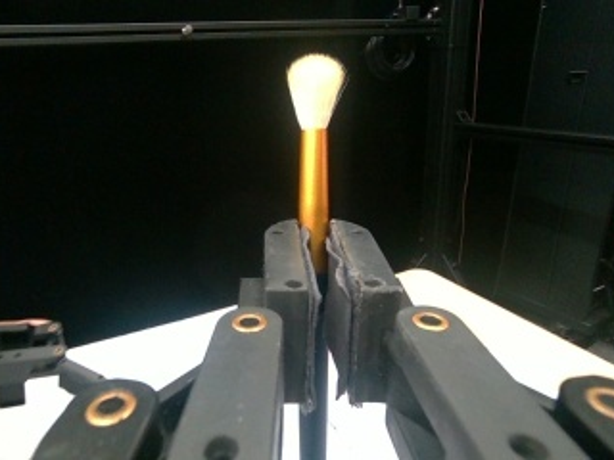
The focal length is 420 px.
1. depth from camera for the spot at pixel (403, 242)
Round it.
1.55 metres.
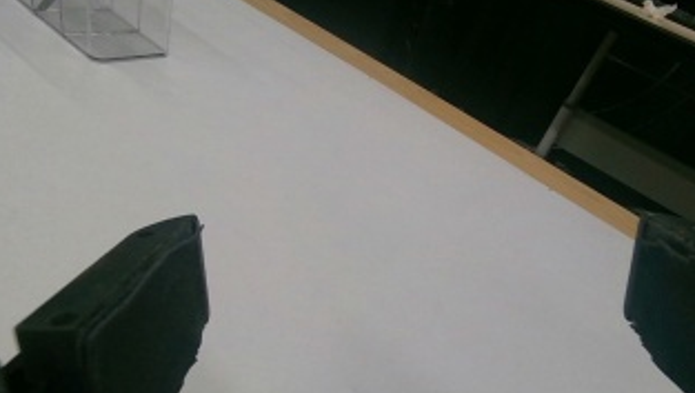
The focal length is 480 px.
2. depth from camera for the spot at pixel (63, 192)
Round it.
0.24 metres.
